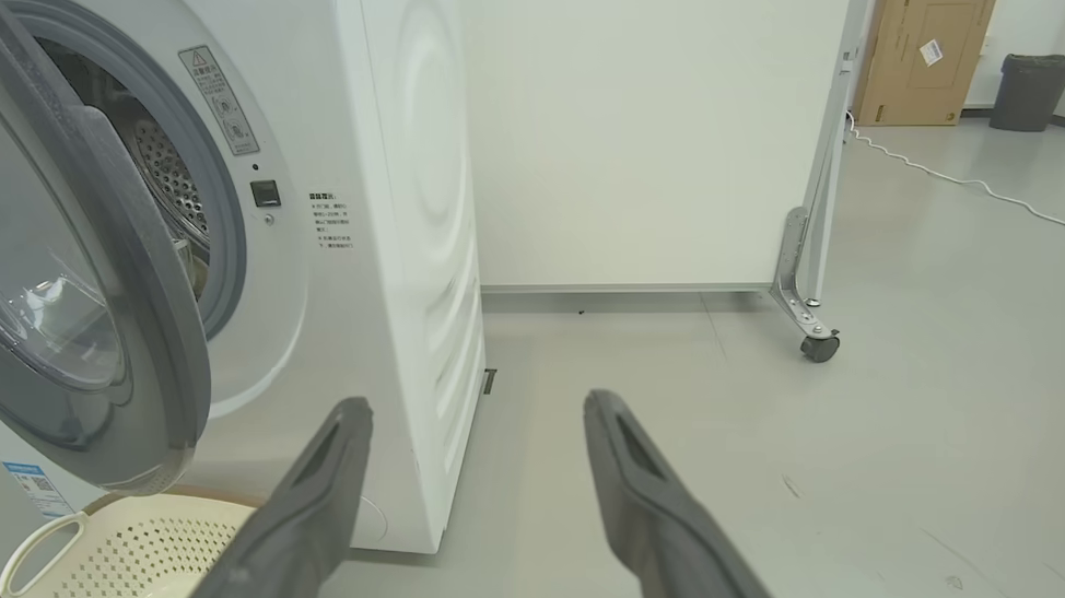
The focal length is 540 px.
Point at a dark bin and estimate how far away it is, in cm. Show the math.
Position in the image: (1033, 91)
Opposite edges: (999, 85), (1060, 99)
Apparent size = sqrt((1060 - 999)^2 + (99 - 85)^2) = 63 px
Actual size: about 26.2 cm
Depth = focal length * actual size / apparent size = 540 * 26.2 / 63 = 224.6 cm
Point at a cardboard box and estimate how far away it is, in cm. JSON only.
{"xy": [929, 39], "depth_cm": 217.0}
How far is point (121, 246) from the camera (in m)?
0.300
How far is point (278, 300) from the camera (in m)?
0.502
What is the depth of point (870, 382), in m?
0.911
